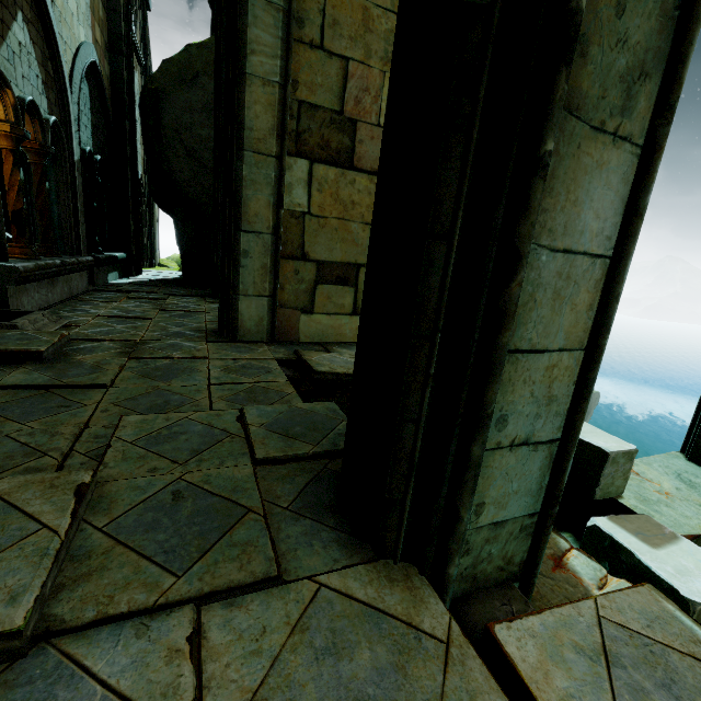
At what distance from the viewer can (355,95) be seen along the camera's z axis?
15.9ft

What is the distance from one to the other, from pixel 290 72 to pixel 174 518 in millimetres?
5109

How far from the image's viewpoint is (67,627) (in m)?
1.10

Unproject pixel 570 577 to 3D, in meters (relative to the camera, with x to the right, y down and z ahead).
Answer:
(1.22, 1.27, 1.96)

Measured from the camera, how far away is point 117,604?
1181mm

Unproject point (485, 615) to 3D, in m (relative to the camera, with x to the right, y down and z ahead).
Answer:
(0.56, 1.09, 1.45)

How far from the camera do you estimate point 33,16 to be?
5.67 meters

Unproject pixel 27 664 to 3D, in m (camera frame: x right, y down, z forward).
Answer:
(-0.93, 0.91, 1.01)

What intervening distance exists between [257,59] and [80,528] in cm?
508

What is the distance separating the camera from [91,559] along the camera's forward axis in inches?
52.4

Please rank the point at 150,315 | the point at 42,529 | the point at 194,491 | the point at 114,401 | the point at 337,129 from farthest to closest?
the point at 150,315 → the point at 337,129 → the point at 114,401 → the point at 194,491 → the point at 42,529

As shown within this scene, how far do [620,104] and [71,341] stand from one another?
5.26m

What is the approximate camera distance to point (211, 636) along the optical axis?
1161mm

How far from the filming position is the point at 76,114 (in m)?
7.23

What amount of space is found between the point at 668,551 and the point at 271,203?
16.8 feet

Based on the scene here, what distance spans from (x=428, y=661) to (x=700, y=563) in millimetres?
2084

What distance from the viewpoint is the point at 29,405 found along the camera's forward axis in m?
2.61

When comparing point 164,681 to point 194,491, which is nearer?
point 164,681

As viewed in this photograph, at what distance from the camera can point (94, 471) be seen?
1.70 m

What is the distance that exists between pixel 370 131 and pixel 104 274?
779cm

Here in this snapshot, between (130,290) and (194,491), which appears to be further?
(130,290)

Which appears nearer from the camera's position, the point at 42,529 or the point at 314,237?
the point at 42,529

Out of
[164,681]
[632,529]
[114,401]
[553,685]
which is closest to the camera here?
[164,681]
